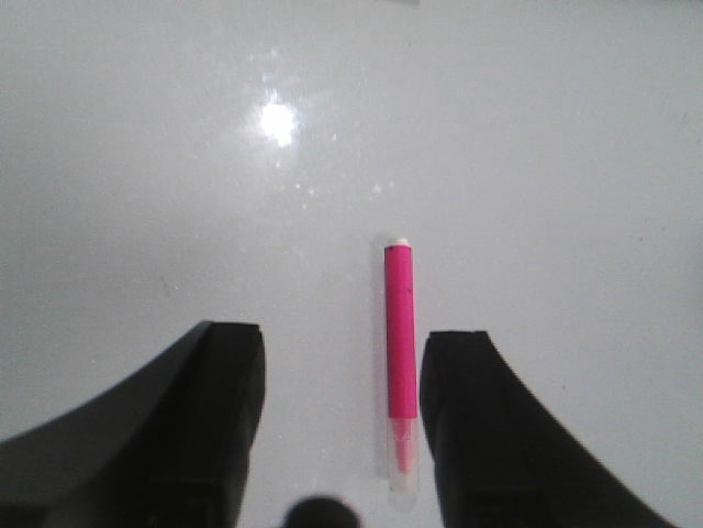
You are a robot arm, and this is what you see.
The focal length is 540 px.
Depth estimate for pixel (155, 439), please. Report lengths in cm. Answer in JSON.
=> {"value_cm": 7.9}
Depth estimate for pixel (539, 259), please. Report lengths in cm. Answer in JSON.
=> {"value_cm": 32.0}
Depth estimate for pixel (637, 378), please. Report lengths in cm. Answer in JSON.
=> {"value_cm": 30.6}
Depth estimate for pixel (635, 219), please. Report lengths in cm. Answer in JSON.
=> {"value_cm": 33.3}
Depth estimate for pixel (53, 351), please. Report lengths in cm. Answer in JSON.
=> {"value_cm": 28.1}
Depth estimate for pixel (287, 98), please. Report lengths in cm. Answer in JSON.
=> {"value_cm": 33.4}
What distance separates pixel (214, 488) from the camera? Report lengths in cm. Answer in JSON.
=> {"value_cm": 7.5}
What distance separates pixel (539, 259) from pixel (214, 488)? Report lengths in cm. Answer in JSON.
=> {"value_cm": 27.8}
